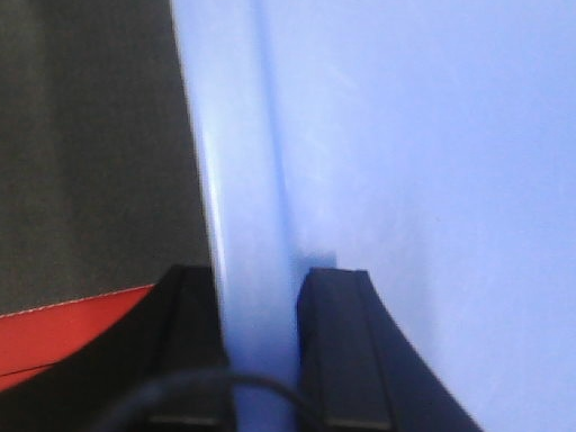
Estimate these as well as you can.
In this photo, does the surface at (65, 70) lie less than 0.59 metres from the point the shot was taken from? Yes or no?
Yes
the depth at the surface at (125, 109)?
The surface at (125, 109) has a depth from the camera of 0.281 metres.
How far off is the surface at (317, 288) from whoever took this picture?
Seen from the camera, the surface at (317, 288) lies at a depth of 0.104 metres.
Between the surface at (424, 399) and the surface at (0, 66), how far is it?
Measured point to point, the surface at (0, 66) and the surface at (424, 399) are 0.278 metres apart.
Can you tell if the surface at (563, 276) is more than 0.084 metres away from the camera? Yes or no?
Yes
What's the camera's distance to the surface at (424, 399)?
The distance between the lens and the surface at (424, 399) is 0.076 metres.
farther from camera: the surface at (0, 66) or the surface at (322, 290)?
Checking the surface at (0, 66) against the surface at (322, 290), the farther from the camera turns out to be the surface at (0, 66).
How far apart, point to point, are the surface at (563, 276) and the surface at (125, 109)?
Straight-line distance, the surface at (563, 276) to the surface at (125, 109): 0.212 metres.
